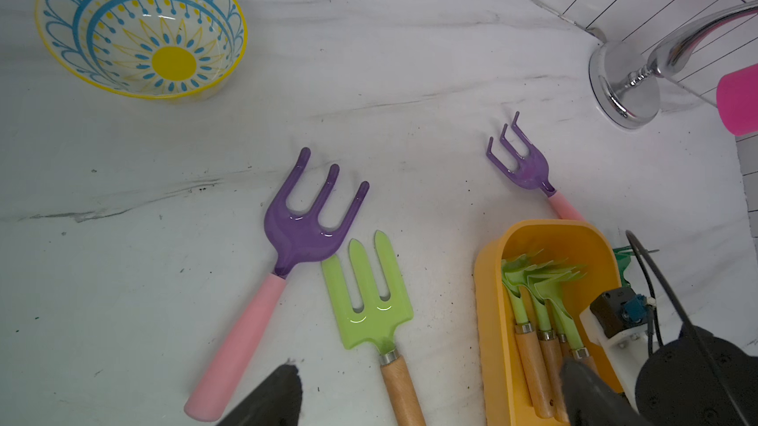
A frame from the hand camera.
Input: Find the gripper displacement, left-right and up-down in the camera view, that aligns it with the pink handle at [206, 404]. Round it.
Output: Left by 15 cm, down by 13 cm.
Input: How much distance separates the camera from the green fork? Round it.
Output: 28 cm.
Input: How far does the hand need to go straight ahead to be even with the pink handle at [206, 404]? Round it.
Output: 7 cm.
